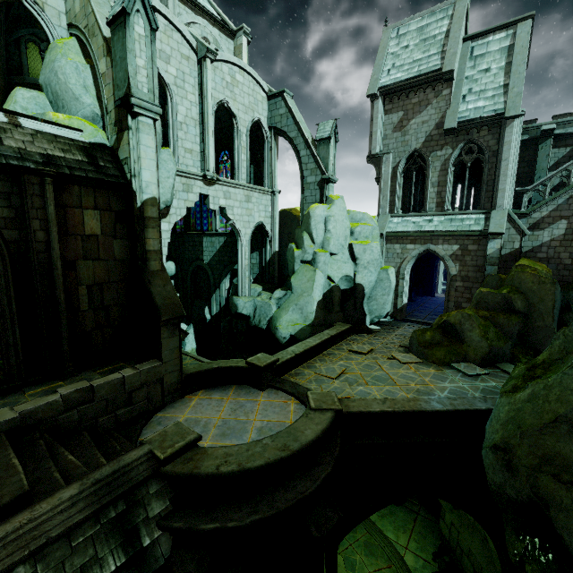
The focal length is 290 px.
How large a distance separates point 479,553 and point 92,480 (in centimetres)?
1315

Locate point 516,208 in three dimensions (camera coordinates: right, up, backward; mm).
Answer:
(15393, 5251, -19203)

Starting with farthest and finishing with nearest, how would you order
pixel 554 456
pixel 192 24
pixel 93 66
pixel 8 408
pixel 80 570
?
pixel 192 24 → pixel 93 66 → pixel 8 408 → pixel 554 456 → pixel 80 570

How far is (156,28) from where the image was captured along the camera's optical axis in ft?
28.8

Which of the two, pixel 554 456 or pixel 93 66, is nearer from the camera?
pixel 554 456

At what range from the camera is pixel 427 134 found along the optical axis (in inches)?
750

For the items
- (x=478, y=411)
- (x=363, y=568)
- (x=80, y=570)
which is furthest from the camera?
(x=363, y=568)

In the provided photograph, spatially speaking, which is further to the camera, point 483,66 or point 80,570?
point 483,66

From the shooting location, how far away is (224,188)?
680 inches

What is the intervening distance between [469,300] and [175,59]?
2137cm

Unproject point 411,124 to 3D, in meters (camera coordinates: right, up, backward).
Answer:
(8.53, 11.03, -19.56)

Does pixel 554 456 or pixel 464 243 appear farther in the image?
pixel 464 243

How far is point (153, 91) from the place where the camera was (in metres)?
9.03

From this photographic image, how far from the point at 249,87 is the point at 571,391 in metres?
21.1

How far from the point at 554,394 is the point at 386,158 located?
18.6 metres

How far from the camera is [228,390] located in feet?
35.2

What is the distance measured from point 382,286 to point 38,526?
57.8 feet

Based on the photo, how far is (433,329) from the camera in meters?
14.3

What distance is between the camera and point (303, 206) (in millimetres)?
19141

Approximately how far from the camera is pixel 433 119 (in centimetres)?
1875

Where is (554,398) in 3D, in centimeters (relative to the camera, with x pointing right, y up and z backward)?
(547, -229, -585)

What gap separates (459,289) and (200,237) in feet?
68.9

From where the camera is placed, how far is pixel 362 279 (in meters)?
17.9
